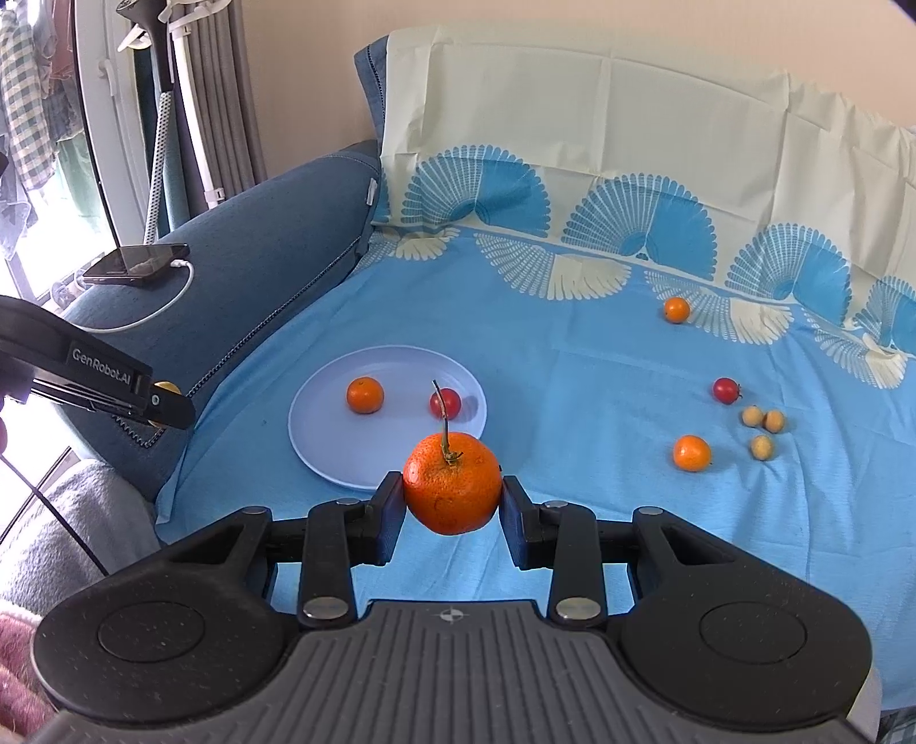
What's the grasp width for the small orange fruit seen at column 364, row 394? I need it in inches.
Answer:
1.5
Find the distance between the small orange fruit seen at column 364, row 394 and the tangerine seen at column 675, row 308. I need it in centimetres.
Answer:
43.3
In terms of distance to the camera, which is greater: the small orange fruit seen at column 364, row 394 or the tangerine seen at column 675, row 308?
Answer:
tangerine
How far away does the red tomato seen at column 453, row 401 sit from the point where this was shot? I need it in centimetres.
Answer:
42.6
